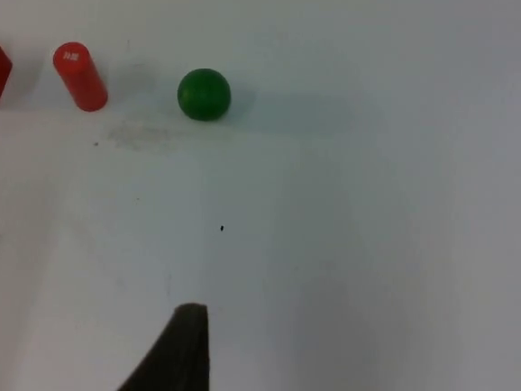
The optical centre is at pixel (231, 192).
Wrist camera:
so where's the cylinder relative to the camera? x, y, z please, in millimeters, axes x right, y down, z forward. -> (-121, -100, 422)
